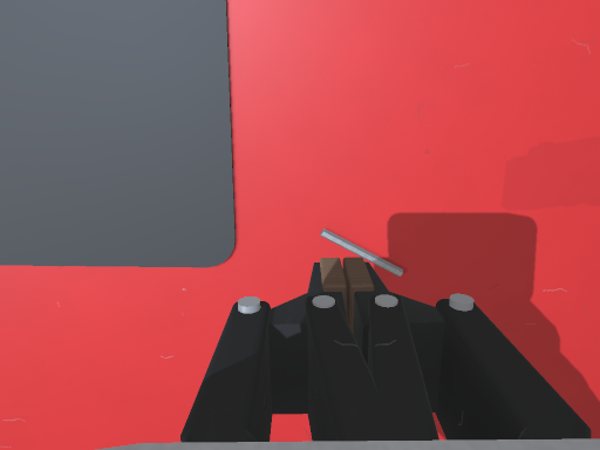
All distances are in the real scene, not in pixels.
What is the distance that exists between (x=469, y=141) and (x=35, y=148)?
0.667ft

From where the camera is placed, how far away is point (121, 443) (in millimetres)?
247

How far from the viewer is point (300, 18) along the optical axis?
0.574 feet

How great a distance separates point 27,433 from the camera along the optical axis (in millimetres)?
244

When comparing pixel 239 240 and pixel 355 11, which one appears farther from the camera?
pixel 239 240

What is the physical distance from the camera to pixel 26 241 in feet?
0.670

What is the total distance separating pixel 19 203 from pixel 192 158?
0.089 meters

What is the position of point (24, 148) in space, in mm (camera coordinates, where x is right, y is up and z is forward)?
(-129, 36, 190)

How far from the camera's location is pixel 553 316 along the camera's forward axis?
220 mm

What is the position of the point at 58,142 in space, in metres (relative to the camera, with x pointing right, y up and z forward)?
(-0.113, 0.038, 0.189)

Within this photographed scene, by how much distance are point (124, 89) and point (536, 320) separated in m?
0.239

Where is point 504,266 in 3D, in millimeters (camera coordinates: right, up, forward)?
(106, -22, 211)

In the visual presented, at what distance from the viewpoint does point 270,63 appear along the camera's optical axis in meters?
0.181

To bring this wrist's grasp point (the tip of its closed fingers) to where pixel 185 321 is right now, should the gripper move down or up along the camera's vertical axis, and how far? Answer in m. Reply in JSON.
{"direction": "down", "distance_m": 0.032}

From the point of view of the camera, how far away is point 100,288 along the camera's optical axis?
0.214m

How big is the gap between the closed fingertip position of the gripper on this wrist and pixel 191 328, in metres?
0.135

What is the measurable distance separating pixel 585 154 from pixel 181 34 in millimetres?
194

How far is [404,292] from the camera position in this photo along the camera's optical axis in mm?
215

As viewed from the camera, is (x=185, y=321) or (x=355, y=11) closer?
(x=355, y=11)

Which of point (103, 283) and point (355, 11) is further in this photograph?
point (103, 283)

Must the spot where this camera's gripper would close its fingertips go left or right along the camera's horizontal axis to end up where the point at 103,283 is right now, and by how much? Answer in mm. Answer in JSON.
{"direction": "left", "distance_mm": 115}

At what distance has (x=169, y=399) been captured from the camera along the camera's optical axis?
0.236 meters

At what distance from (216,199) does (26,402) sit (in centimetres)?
17.1

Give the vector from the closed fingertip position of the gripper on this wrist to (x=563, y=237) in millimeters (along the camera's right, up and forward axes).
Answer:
(122, 14, 93)

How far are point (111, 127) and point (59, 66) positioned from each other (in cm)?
3.3
